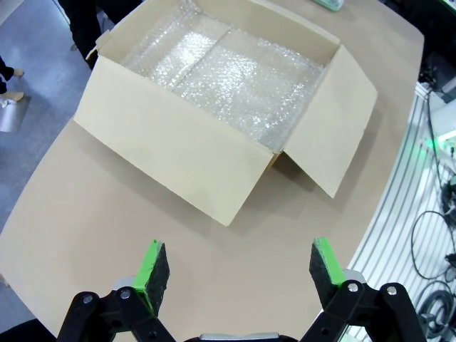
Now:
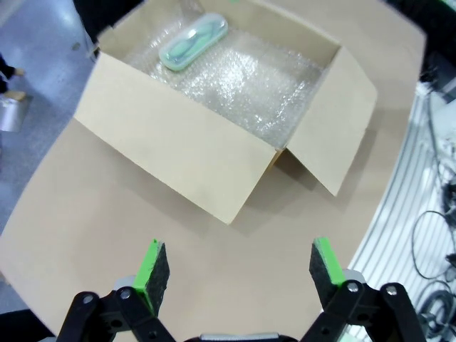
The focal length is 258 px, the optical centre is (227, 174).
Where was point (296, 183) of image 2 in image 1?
[294, 184]
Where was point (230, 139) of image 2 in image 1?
[228, 140]
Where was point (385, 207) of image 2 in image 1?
[384, 208]
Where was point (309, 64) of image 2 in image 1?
[308, 63]
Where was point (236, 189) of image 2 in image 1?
[234, 190]
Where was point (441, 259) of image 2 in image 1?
[440, 259]
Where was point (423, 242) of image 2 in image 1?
[422, 242]
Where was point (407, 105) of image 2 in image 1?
[406, 106]
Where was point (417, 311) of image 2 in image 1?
[417, 311]
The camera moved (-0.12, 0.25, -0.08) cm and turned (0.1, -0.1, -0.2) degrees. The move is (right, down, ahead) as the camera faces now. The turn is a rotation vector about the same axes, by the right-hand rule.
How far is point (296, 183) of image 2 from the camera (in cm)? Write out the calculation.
Same point in image 1: (294, 184)
Lens distortion: small
Corrected for the turn = (294, 184) rotated by (-0.1, 0.1, 0.2) degrees = (294, 185)
Parallax in x = 294 − 296 = -2 px, too small to triangulate
Depth ≈ 43.1 cm
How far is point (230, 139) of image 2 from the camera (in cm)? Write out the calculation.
Same point in image 1: (228, 140)
Lens distortion: small
Corrected for the turn = (228, 140) rotated by (-0.1, 0.1, 0.2) degrees = (229, 140)
Parallax in x = 229 − 230 = -1 px, too small to triangulate
Depth ≈ 34.3 cm
